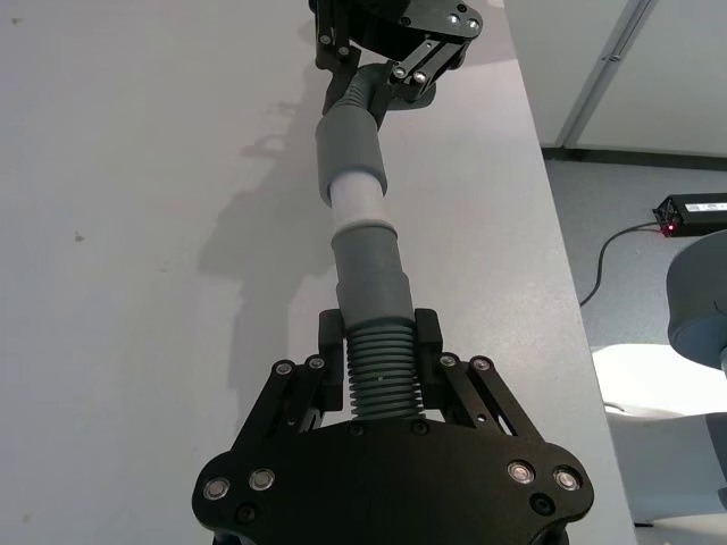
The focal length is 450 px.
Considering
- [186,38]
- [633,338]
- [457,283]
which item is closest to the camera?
[457,283]

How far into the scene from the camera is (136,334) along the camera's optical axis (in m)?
0.262

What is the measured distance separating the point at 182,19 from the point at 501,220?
0.391 m

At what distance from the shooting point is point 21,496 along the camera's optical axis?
215 mm

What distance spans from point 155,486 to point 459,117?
366mm

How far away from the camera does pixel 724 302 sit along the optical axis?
384 millimetres

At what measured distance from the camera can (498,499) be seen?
10.7cm

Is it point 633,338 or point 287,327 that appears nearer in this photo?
point 287,327

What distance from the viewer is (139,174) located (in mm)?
324

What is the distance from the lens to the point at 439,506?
0.106m

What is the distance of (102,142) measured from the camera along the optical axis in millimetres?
338

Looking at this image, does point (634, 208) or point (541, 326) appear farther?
point (634, 208)

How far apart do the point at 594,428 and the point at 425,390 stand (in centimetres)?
15.3

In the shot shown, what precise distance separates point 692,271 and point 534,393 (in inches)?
10.99

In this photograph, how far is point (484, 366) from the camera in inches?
5.95

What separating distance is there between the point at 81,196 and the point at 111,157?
0.135 feet

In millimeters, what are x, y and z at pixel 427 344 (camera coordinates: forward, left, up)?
(156, -23, -24)

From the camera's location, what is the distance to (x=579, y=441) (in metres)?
0.242

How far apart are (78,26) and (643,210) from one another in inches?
62.33

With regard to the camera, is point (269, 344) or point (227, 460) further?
point (269, 344)

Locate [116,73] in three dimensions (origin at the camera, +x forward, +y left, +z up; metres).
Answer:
(0.392, 0.218, 0.178)

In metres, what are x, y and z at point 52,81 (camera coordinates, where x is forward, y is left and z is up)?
(0.374, 0.262, 0.163)

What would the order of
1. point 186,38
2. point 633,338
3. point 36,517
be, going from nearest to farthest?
point 36,517 → point 186,38 → point 633,338
